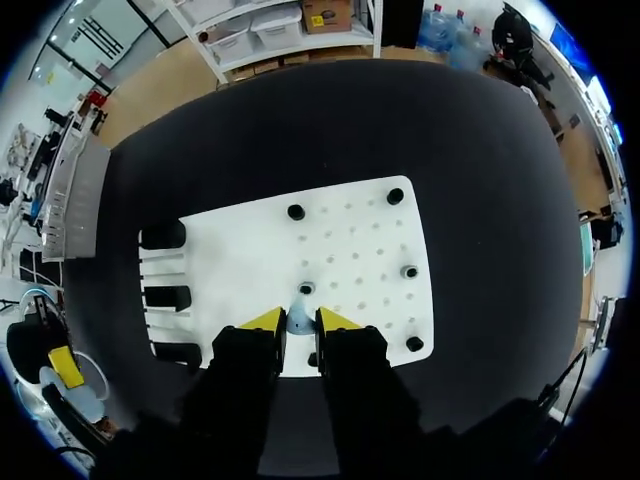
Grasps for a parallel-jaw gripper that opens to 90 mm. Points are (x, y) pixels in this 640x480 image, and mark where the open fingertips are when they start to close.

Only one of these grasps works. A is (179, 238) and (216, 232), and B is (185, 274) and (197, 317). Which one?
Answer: B

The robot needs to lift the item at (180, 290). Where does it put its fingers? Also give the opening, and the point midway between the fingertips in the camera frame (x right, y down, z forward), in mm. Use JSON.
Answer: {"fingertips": [[186, 263], [199, 328]], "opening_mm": 61, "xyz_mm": [-106, 58, 167]}

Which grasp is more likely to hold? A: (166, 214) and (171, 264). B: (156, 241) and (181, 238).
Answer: A

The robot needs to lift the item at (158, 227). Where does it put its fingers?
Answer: [[168, 217], [169, 261]]

